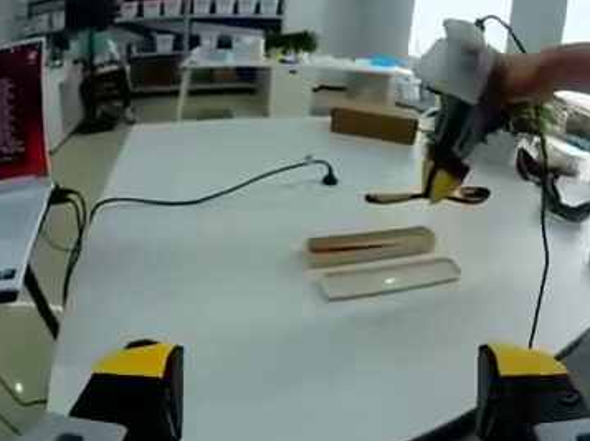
Q1. Could you check which is nearer to the camera, the white table at (240, 334) or the spot at pixel (176, 55)?
A1. white table at (240, 334)

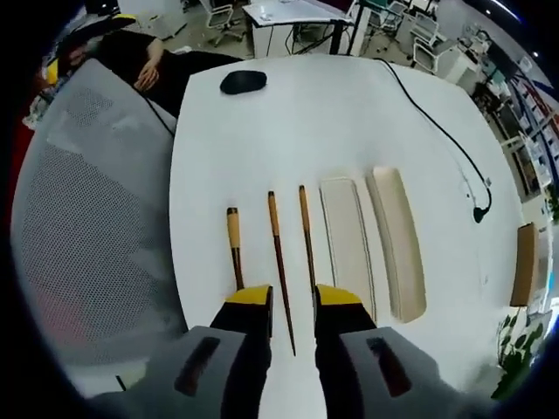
Q2. Could you check which is nearer to the camera, the spot at pixel (327, 113) or the spot at pixel (162, 266)?
A2. spot at pixel (162, 266)

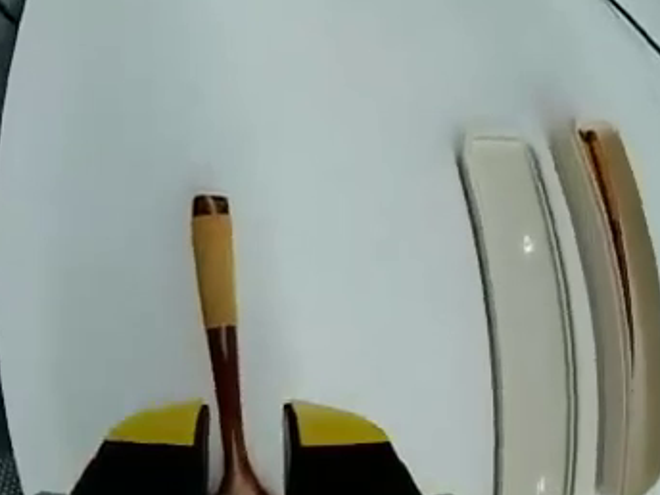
Q3. Could you check which is nearer to the camera, the white tabletop at (332, 64) or the spoon at (223, 390)?
A3. spoon

